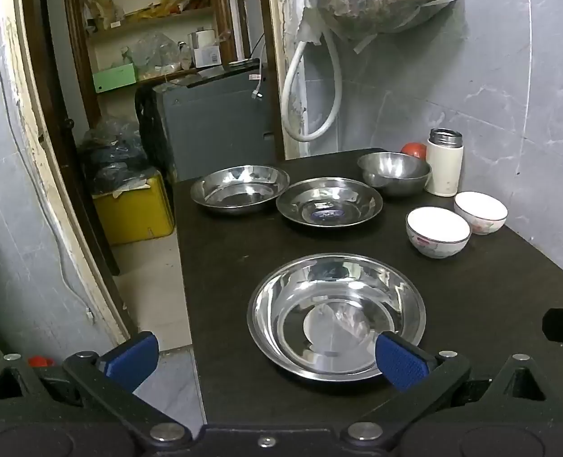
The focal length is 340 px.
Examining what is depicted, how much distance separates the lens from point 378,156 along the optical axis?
1.912 feet

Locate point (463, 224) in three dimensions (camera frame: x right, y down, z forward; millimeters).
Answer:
(241, -9, 402)

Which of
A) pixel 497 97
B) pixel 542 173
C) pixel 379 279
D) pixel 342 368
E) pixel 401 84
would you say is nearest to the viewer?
pixel 342 368

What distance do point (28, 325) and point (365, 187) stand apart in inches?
46.96

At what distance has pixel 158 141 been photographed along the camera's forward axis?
1613 mm

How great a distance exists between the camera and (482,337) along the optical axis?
0.950 ft

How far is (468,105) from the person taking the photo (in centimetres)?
48.6

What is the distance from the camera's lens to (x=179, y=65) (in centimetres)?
182.5

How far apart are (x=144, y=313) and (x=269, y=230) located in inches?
45.14

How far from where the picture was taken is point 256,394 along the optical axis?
0.865 ft

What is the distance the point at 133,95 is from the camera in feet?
5.858

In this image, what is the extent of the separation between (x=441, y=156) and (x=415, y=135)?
5.88 inches

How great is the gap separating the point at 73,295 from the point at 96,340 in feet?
0.742

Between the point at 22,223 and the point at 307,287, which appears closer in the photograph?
the point at 307,287

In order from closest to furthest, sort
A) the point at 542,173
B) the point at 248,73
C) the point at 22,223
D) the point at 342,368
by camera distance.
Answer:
1. the point at 342,368
2. the point at 542,173
3. the point at 22,223
4. the point at 248,73

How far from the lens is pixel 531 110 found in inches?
14.33

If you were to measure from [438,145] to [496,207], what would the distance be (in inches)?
5.69

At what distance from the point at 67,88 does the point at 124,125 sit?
48.7 cm

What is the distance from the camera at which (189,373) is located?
112.6 centimetres

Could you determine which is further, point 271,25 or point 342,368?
point 271,25

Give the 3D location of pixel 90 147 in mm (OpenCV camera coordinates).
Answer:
(-1031, -459, 1596)

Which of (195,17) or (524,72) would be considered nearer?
(524,72)

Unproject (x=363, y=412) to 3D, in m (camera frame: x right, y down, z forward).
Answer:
(0.068, 0.147, 0.240)
